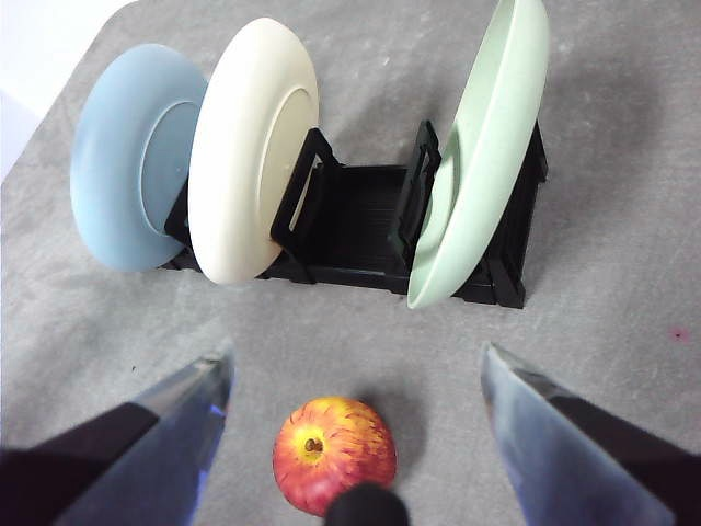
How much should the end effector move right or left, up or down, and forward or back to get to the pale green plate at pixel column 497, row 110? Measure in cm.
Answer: right: 6.0 centimetres / up: 5.6 centimetres / forward: 10.8 centimetres
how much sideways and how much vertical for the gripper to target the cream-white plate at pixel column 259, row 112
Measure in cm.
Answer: left: 6.1 centimetres / up: 4.8 centimetres
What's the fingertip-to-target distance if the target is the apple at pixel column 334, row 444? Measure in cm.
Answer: ~17.4 centimetres
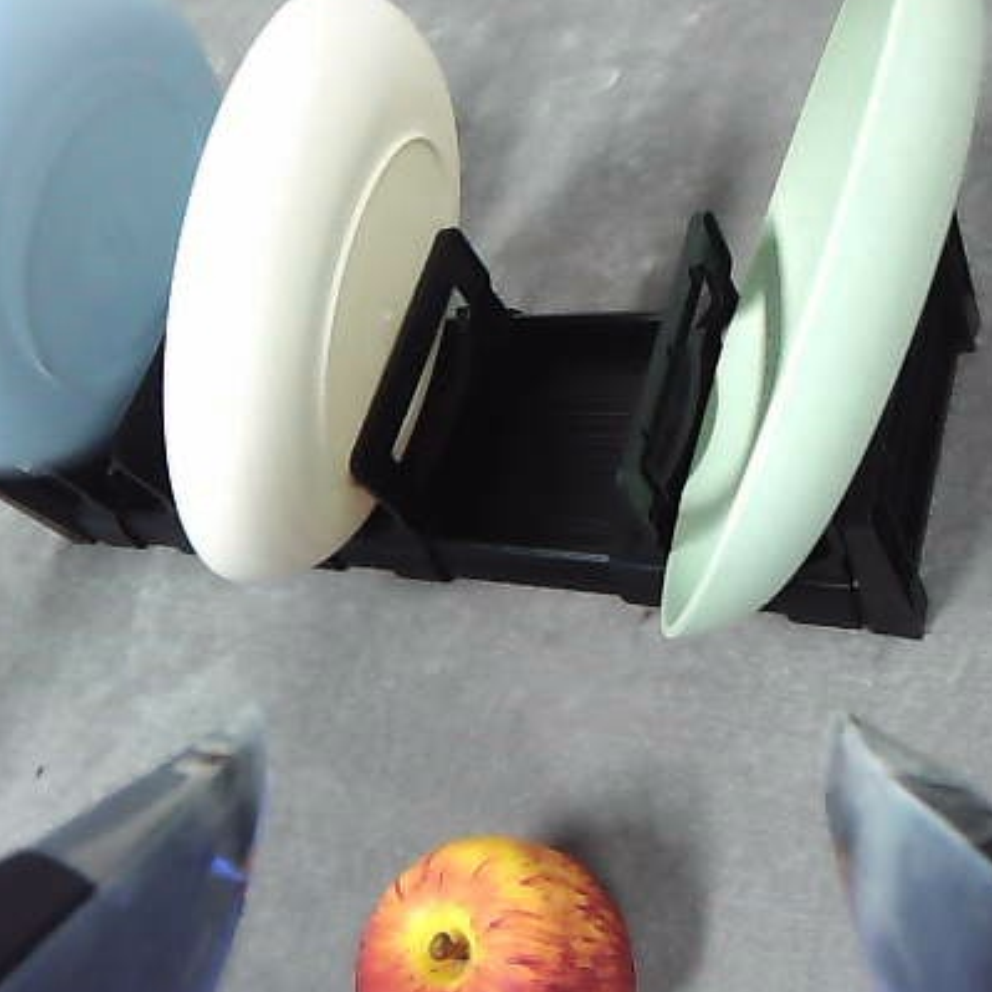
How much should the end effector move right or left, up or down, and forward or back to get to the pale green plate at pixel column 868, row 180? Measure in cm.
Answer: right: 6.1 centimetres / up: 5.7 centimetres / forward: 10.8 centimetres
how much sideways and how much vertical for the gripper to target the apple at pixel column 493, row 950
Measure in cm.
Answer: left: 1.4 centimetres / down: 13.2 centimetres
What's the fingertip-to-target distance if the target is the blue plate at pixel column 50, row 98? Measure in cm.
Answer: ~31.7 centimetres
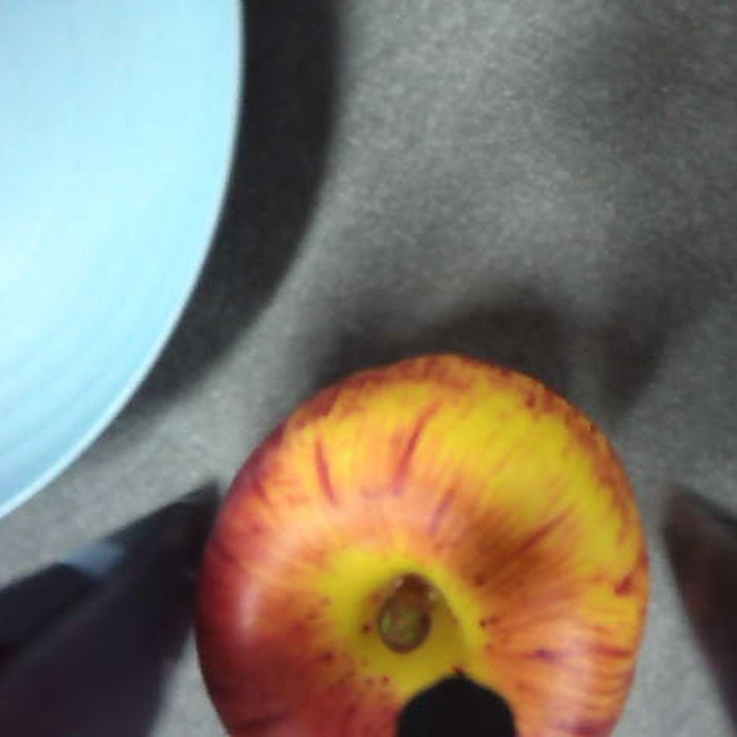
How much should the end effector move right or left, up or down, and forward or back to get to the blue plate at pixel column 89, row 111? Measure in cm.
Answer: left: 7.1 centimetres / up: 7.0 centimetres / forward: 3.3 centimetres
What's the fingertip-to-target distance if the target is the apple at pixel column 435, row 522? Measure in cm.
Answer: ~4.4 centimetres
